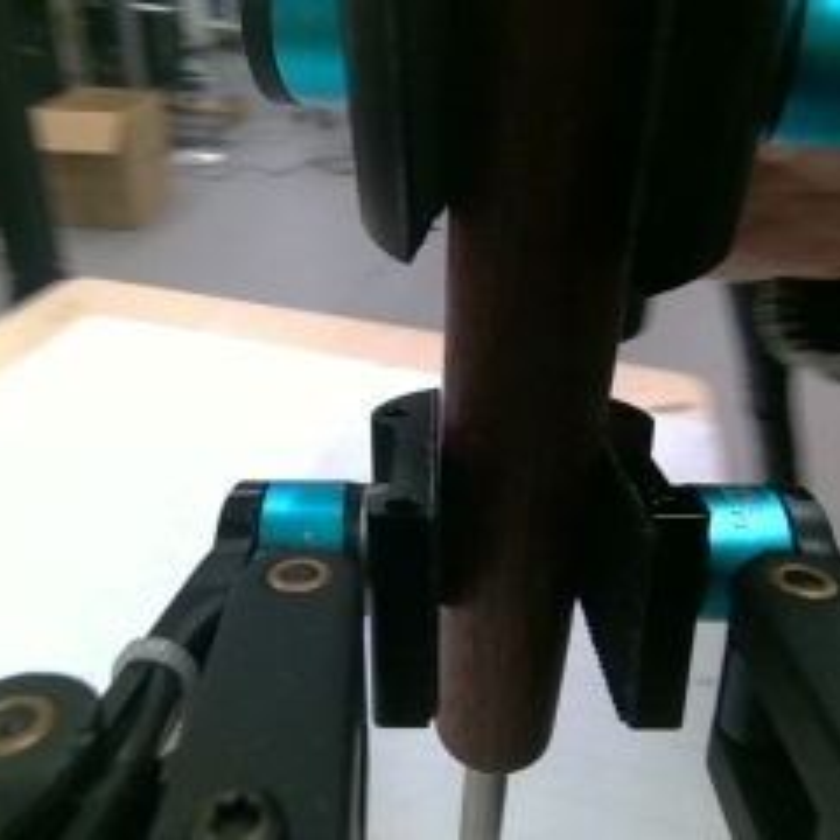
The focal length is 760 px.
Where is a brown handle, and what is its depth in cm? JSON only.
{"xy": [551, 54], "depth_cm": 6.5}
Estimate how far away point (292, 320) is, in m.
0.661
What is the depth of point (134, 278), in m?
2.194
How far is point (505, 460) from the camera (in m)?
0.088
